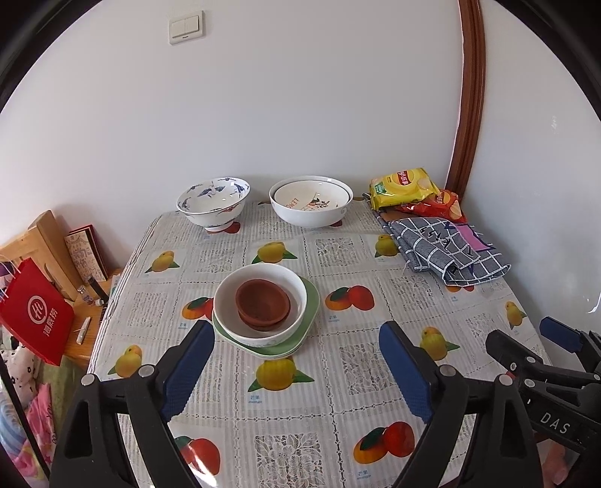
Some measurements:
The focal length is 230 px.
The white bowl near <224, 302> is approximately 12.2 cm in width.
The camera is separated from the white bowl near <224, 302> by 29.8 cm.
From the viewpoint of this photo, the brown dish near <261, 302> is 30.8 cm away.
